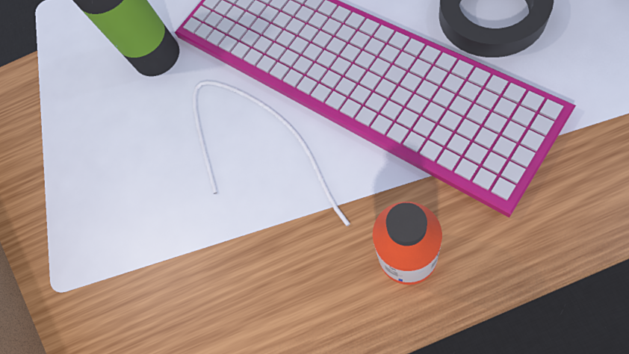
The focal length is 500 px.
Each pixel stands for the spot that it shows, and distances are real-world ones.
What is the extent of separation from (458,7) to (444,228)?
0.239 m

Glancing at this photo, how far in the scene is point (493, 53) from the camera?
1.725 feet

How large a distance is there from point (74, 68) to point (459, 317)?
53.7 cm

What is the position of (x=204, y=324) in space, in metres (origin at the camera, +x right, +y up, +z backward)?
(-0.107, -0.143, -0.487)

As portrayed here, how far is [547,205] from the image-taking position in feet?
1.538

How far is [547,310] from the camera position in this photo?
4.083ft

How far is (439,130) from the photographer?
49.6cm

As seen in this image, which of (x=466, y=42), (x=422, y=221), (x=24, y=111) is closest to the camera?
(x=422, y=221)

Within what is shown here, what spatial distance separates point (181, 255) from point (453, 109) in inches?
12.33

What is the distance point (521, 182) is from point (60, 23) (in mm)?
601

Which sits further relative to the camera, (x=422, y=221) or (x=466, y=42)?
(x=466, y=42)

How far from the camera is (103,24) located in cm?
51.5

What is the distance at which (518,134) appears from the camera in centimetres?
48.0

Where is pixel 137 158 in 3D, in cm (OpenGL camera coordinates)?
(-20.0, 2.1, -56.8)

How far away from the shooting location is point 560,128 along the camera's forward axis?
47.8cm

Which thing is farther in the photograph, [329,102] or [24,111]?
[24,111]

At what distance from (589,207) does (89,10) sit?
513 mm

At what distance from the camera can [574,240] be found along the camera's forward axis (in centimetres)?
45.4

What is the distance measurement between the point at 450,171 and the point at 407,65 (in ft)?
0.413

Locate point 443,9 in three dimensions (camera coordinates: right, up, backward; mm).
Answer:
(138, 180, -537)

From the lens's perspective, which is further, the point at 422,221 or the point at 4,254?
the point at 4,254

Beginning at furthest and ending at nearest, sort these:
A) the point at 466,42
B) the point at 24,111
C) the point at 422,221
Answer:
the point at 24,111 → the point at 466,42 → the point at 422,221

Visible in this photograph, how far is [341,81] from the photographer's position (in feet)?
1.759
